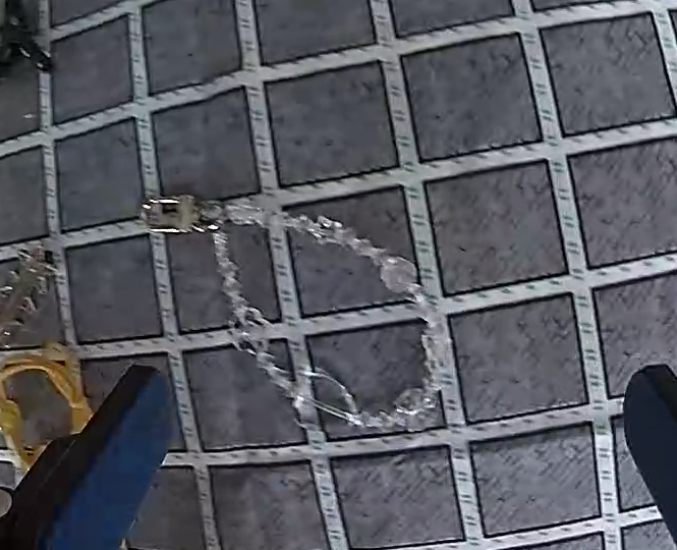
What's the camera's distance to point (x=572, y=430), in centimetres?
19.0 centimetres
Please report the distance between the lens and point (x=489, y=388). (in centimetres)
19.5 centimetres
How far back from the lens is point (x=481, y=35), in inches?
7.5 inches
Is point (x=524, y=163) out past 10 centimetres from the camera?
yes
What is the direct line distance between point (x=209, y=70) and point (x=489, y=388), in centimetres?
14.5 centimetres
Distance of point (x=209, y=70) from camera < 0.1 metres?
no
